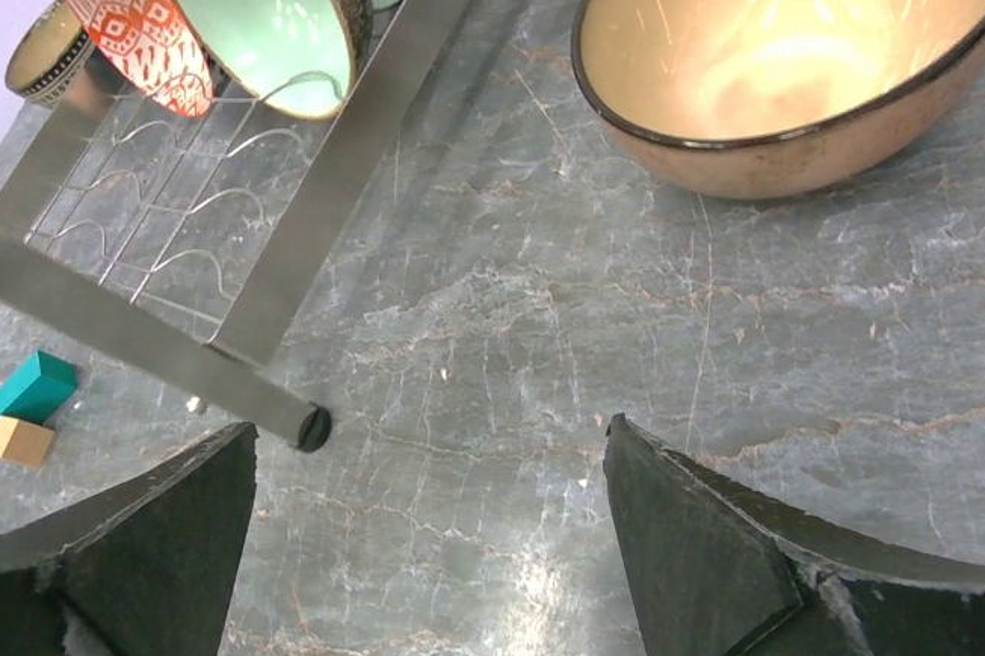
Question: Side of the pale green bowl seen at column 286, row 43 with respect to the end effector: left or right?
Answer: Left

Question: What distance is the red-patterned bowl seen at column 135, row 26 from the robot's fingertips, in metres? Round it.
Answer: 0.39 m

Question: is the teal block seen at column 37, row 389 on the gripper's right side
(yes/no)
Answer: No

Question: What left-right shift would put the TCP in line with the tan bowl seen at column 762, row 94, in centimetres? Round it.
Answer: Right by 13 cm

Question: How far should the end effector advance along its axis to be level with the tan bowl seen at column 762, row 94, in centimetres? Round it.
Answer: 16 cm

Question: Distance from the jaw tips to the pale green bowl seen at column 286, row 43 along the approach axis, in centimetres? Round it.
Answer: 27 cm

